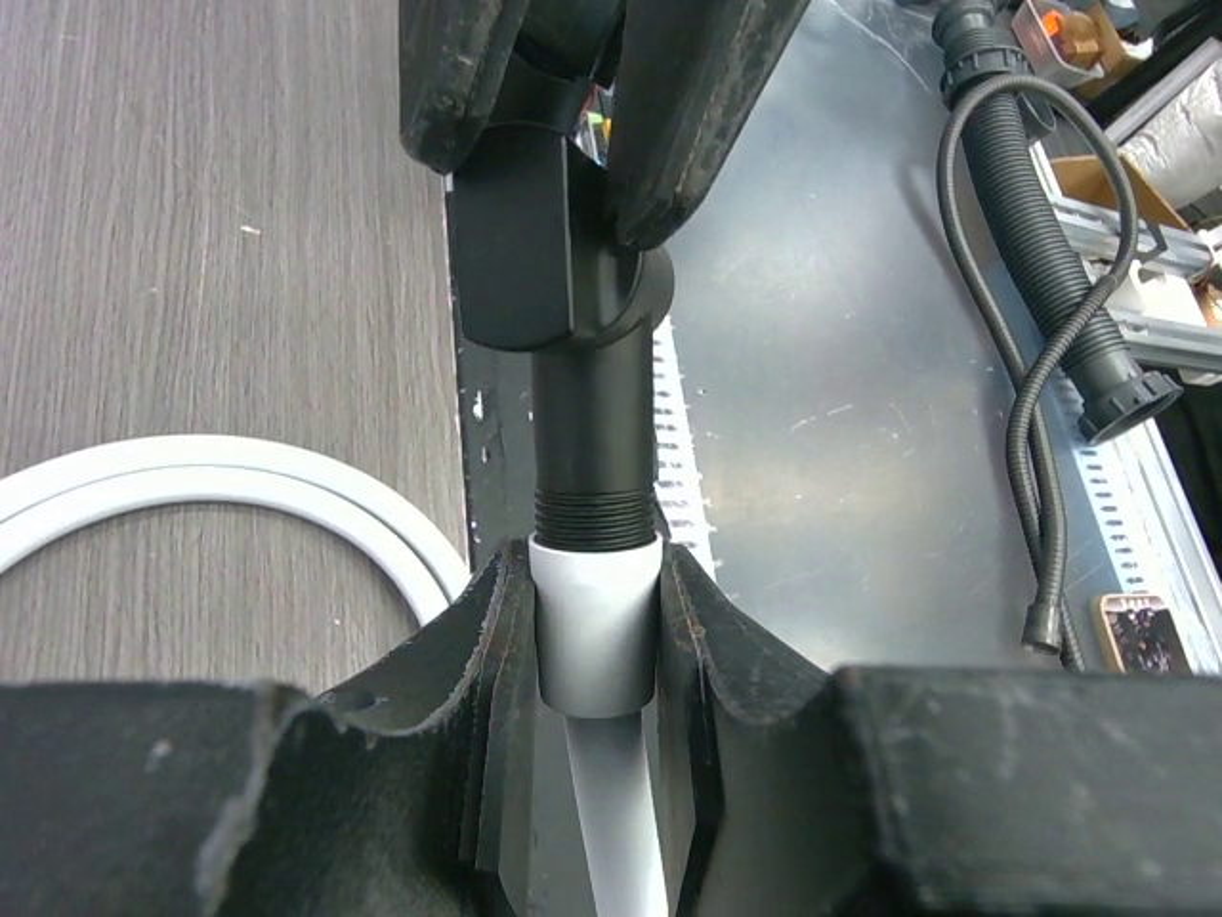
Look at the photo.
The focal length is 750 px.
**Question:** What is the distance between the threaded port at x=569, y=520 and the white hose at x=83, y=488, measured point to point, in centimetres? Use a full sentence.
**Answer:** The vector from the threaded port at x=569, y=520 to the white hose at x=83, y=488 has a length of 25 centimetres.

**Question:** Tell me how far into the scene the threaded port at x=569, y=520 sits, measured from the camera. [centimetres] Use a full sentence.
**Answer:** From where the picture was taken, the threaded port at x=569, y=520 is about 12 centimetres away.

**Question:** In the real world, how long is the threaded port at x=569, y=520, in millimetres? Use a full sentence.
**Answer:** In real life, the threaded port at x=569, y=520 is about 19 millimetres long.

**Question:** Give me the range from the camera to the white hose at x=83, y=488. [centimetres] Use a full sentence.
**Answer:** From where the picture was taken, the white hose at x=83, y=488 is about 28 centimetres away.

